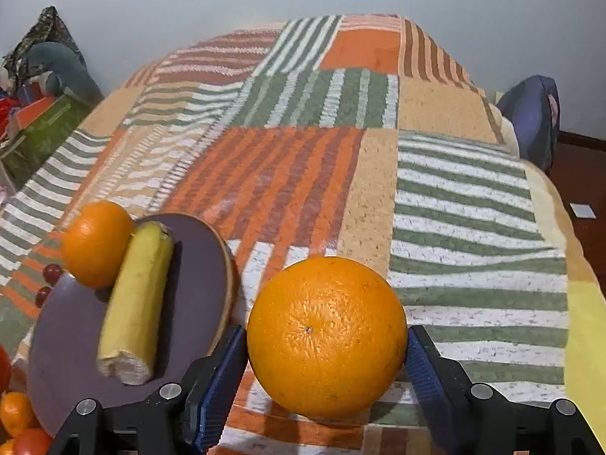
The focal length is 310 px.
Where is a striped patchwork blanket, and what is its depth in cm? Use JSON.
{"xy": [455, 235], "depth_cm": 19.8}
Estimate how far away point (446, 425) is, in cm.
6.8
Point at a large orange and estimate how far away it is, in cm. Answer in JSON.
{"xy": [327, 337], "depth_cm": 9.7}
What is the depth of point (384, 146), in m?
0.26
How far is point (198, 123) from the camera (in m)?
0.34
